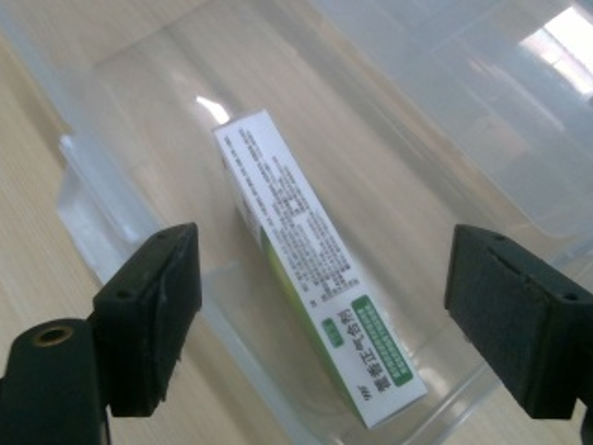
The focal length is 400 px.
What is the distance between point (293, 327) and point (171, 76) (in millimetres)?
207

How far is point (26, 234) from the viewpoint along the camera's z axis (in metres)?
0.26

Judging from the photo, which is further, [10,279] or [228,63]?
[228,63]

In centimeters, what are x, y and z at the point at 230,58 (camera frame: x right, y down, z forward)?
(-5.1, -12.8, 31.2)

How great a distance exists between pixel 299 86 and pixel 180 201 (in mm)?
125

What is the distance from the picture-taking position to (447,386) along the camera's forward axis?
244mm

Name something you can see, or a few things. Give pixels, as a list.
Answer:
- clear plastic bin (93, 214)

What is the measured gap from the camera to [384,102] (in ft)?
1.00

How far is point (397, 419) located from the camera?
0.24 m

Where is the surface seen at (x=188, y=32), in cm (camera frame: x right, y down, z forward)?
(-8.7, -15.2, 31.9)

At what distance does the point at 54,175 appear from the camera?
27.6 cm

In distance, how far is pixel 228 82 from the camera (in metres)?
0.30

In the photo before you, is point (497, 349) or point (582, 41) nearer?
point (497, 349)

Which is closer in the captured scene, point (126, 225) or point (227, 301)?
point (126, 225)

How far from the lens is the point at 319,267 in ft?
0.53

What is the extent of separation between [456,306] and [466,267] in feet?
0.04

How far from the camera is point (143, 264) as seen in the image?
79 millimetres

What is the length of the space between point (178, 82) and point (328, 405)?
24.9cm
